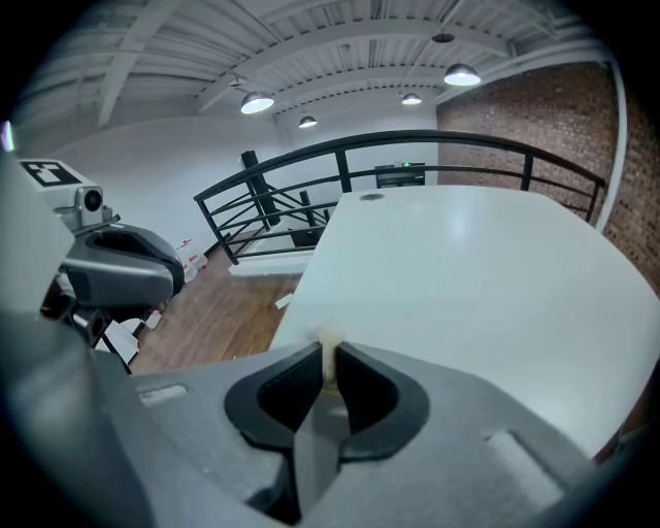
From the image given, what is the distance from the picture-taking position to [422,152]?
4358 mm

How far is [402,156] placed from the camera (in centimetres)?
458.2

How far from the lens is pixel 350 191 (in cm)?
100.1

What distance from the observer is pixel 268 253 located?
1.469 meters

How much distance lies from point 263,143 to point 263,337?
17.173 feet

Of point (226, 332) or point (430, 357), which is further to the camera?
point (226, 332)

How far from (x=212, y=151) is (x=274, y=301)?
3.428m

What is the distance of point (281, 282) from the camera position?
145.4 cm

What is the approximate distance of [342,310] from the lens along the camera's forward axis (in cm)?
14.1

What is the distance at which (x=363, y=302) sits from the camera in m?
0.143

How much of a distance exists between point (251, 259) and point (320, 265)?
72.14 inches

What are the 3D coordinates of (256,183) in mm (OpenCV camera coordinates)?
(-1066, -1177, 1944)

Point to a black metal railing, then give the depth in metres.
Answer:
[413,154], 4.470 metres

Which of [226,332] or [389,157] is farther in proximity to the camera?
[389,157]

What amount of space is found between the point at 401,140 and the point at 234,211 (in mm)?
3573

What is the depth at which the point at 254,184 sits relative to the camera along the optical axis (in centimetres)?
195.2

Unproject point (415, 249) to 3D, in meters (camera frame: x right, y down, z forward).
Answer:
(0.109, -0.021, 0.187)

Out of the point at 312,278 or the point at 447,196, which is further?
the point at 447,196
